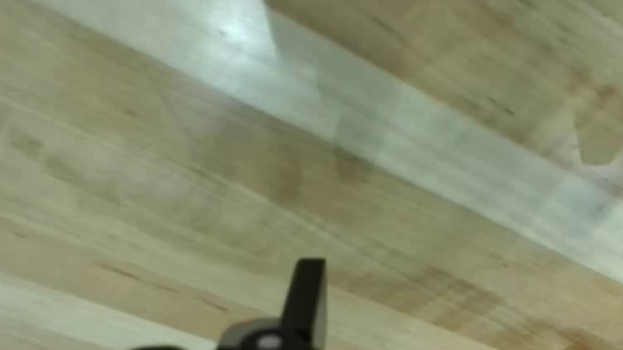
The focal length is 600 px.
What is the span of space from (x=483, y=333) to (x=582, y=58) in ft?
0.357

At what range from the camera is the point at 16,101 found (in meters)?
0.163

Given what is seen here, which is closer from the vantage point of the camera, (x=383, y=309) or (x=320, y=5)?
(x=320, y=5)

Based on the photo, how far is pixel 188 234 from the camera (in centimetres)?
18.9

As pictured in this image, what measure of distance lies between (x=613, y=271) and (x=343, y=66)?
112mm

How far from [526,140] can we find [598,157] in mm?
21

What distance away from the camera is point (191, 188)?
0.177m

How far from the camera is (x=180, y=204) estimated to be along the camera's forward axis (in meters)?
0.181

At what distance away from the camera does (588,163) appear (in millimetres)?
159

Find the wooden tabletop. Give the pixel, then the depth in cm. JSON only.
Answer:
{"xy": [385, 161], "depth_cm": 16.5}

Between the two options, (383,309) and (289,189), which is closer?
(289,189)

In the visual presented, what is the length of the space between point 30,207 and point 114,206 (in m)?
0.025

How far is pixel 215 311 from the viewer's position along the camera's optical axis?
21.2 cm

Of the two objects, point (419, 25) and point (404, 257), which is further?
point (404, 257)

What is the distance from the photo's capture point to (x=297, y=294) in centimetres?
13.2

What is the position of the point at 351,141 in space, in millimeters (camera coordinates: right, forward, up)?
(11, 161, 9)

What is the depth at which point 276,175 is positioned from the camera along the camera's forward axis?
0.561 feet

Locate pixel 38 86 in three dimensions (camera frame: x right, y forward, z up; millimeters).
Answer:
(-66, 160, 21)
